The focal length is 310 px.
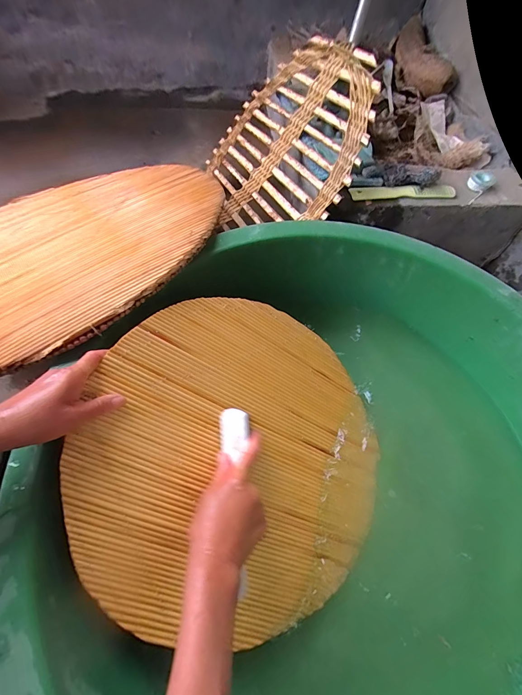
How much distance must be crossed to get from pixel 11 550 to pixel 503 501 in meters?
0.615

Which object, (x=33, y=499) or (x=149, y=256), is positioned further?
(x=149, y=256)

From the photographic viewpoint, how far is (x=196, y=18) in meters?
0.909

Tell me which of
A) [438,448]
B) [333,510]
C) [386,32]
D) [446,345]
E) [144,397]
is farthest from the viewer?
[386,32]

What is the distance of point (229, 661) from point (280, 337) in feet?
1.235

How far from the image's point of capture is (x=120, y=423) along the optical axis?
36.4 centimetres

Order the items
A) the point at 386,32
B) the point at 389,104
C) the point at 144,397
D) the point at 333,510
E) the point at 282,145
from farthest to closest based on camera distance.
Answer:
the point at 386,32 > the point at 389,104 > the point at 282,145 > the point at 333,510 > the point at 144,397

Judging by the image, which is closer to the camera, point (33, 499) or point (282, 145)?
point (33, 499)

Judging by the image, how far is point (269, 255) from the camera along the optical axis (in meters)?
0.538

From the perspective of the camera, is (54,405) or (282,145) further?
(282,145)

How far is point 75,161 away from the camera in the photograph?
3.076 ft

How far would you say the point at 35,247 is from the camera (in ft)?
1.820

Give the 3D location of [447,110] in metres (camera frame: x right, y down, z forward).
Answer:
(0.489, -0.621, 0.820)

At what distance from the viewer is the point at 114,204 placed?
630mm

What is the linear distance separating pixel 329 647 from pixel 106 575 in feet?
0.906

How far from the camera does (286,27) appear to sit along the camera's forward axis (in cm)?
92.9

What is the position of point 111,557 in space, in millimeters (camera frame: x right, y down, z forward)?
(-155, 219, 326)

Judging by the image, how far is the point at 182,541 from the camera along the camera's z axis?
1.172 feet

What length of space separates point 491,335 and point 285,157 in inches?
20.71

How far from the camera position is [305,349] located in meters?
0.526

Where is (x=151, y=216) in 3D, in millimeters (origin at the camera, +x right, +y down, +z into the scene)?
(-193, -232, 553)

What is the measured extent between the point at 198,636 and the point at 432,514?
36.7cm

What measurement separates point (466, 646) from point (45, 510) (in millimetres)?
511
